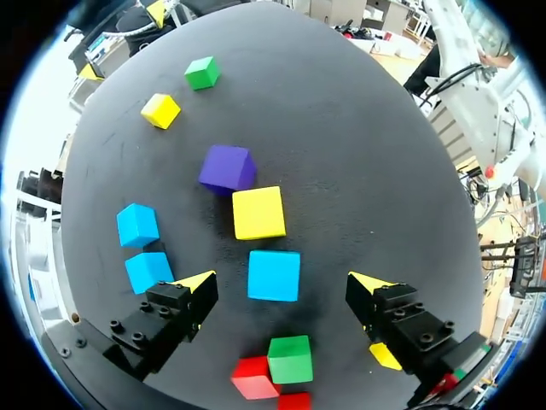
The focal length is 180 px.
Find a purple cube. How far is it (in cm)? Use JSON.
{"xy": [228, 167], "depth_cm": 11.5}
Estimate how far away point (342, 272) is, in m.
0.129
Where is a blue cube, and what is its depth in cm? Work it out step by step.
Position in the image: (273, 275)
Opposite edges: (248, 274), (300, 277)
Span in the image = sqrt((300 - 248)**2 + (277 - 274)**2) = 52 px
Real span ~ 3.1 cm
Distance from the camera = focal length * real span / span in the image = 180 * 3.1 / 52 = 10.7 cm
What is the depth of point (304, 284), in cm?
12.9
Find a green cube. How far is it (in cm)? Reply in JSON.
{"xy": [290, 360], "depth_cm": 9.1}
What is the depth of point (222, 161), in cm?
11.6
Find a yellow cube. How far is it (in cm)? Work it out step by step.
Position in the image: (258, 213)
Opposite edges: (234, 217), (283, 210)
Span in the image = sqrt((283 - 234)**2 + (217 - 210)**2) = 49 px
Real span ~ 3.1 cm
Distance from the camera = focal length * real span / span in the image = 180 * 3.1 / 49 = 11.4 cm
